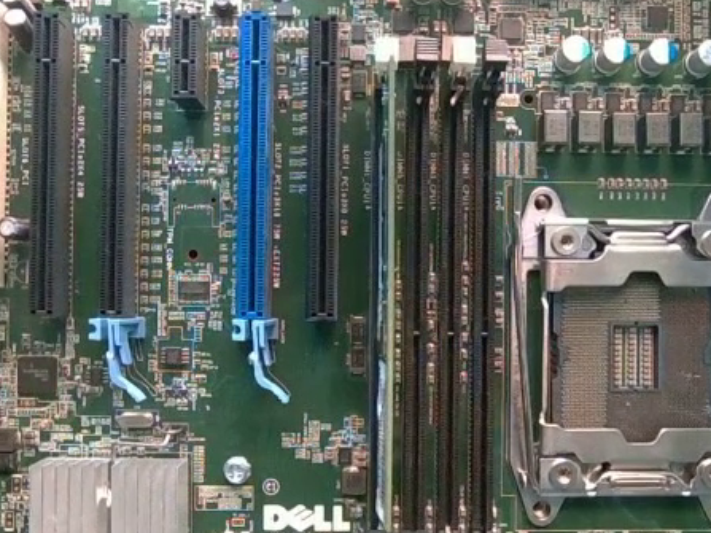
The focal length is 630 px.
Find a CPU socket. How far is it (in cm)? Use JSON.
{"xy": [637, 344], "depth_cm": 19.3}
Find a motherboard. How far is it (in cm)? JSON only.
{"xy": [293, 241], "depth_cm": 19.4}
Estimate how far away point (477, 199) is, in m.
0.193
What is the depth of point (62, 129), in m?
0.187
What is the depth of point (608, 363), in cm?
19.3
